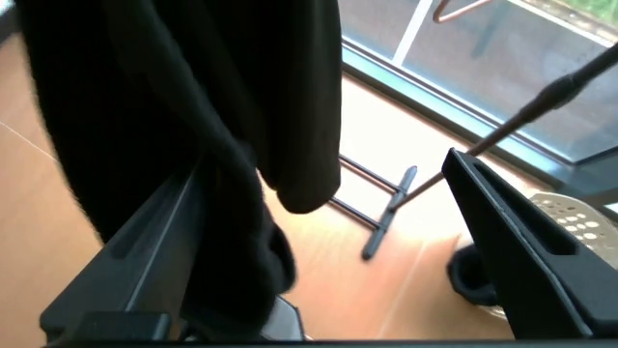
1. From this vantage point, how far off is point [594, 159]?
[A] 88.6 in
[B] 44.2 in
[B]
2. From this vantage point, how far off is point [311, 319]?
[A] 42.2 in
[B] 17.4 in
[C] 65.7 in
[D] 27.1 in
[A]
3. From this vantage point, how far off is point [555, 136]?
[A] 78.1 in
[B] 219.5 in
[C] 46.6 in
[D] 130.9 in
[C]
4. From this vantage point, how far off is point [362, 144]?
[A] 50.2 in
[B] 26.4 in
[A]
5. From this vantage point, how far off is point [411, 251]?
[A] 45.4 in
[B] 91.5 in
[A]
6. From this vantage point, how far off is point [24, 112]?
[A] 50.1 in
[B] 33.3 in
[A]
